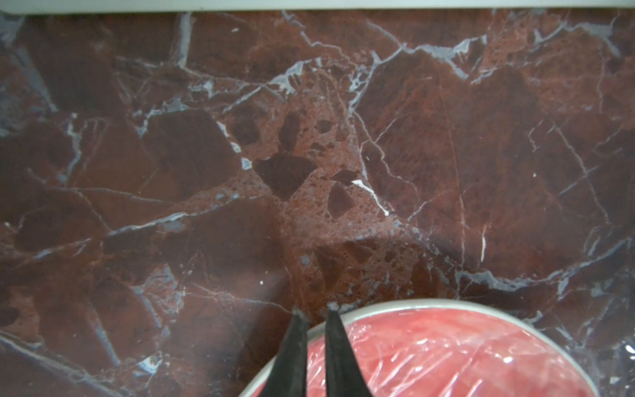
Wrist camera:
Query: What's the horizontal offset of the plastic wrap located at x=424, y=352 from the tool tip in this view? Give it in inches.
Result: right by 2in
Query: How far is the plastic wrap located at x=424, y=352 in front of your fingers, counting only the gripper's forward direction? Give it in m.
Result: 0.01m
